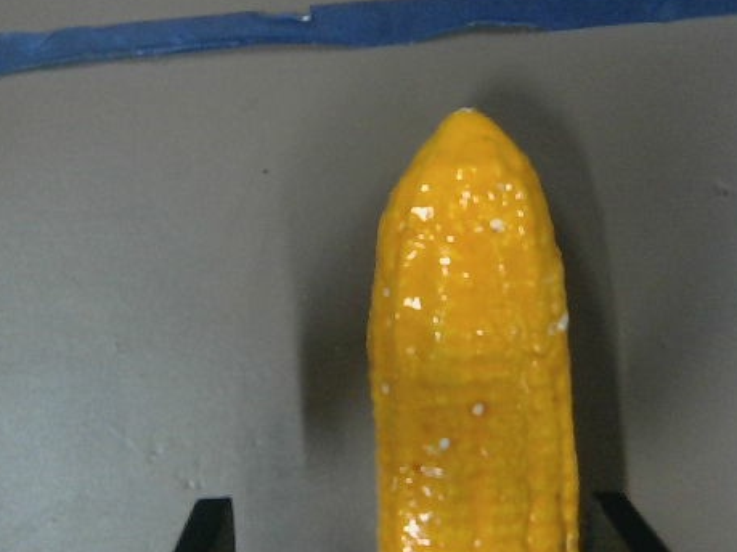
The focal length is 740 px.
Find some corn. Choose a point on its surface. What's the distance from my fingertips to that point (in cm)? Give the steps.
Where the fingertips would meet: at (408, 532), depth ≈ 16.0 cm
Corn: at (468, 310), depth ≈ 13.4 cm
Forward = object depth - fingertip depth = 13.4 - 16.0 = -2.6 cm
Right of the fingertips ≈ 0.9 cm
Down from the fingertips ≈ -5.0 cm
Total distance = √(forward² + right² + down²) = √((-2.6)² + 0.9² + (-5.0)²) = 5.7 cm
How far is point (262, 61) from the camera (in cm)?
16.2
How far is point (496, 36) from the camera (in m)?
0.16
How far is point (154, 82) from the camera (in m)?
0.16
